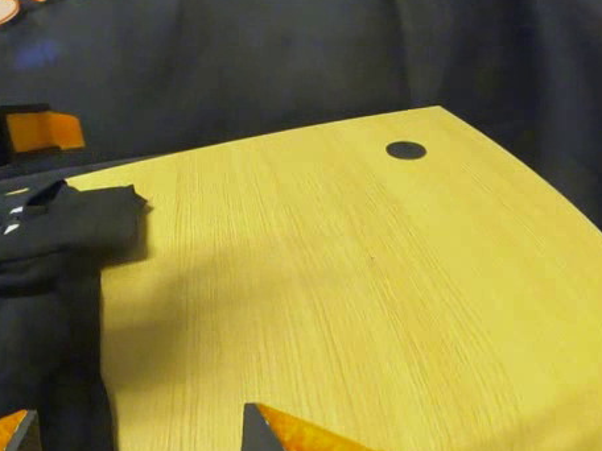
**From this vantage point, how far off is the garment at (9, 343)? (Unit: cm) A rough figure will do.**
31 centimeters

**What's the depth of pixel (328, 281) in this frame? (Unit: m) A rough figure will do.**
0.36 meters

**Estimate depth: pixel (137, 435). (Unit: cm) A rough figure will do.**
24 centimeters

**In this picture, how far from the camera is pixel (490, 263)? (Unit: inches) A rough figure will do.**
14 inches

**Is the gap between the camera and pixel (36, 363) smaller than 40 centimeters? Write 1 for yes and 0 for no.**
1

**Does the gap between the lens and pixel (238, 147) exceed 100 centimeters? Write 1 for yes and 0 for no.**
0

